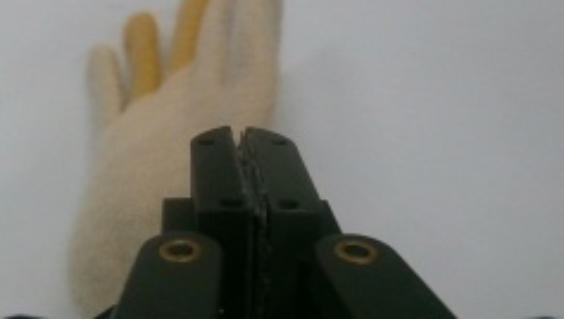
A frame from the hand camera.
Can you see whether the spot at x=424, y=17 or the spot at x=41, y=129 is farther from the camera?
The spot at x=424, y=17, by depth.

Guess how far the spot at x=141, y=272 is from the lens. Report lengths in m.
0.073 m from the camera.

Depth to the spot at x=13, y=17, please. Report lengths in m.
It's about 0.233 m away.

